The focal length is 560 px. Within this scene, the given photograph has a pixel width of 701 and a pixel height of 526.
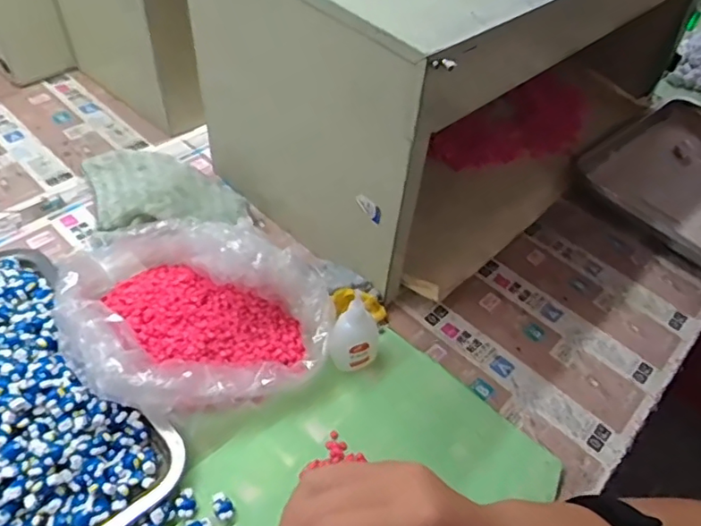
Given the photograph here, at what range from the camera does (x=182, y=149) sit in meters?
0.737

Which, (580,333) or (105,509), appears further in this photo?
(580,333)

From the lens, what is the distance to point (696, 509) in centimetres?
34.0

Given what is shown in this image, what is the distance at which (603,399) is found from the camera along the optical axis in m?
0.504

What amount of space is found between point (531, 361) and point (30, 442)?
0.427 m

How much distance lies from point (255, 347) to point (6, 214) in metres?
0.343

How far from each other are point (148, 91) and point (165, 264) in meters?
0.325

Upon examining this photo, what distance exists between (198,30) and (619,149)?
0.538 meters

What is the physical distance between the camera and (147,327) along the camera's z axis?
518 millimetres

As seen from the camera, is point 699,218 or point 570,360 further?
point 699,218

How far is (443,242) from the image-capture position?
633mm

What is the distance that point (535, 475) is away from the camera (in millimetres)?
455

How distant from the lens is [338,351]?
511 millimetres

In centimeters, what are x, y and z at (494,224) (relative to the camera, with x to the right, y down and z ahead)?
(17.3, -4.5, 65.9)

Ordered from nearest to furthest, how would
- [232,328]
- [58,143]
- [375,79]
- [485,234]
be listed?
1. [375,79]
2. [232,328]
3. [485,234]
4. [58,143]

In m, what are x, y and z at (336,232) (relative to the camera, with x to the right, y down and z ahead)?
(-0.013, -0.031, 0.564)

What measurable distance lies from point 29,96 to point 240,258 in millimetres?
501

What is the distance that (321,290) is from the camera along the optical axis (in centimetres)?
52.2

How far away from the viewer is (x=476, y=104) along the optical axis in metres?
0.873

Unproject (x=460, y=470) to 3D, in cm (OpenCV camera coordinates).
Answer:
(9.3, 17.6, 47.1)

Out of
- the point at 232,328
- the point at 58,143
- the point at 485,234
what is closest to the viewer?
the point at 232,328

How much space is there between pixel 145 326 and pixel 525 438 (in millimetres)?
349

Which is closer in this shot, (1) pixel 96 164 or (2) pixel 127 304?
(2) pixel 127 304
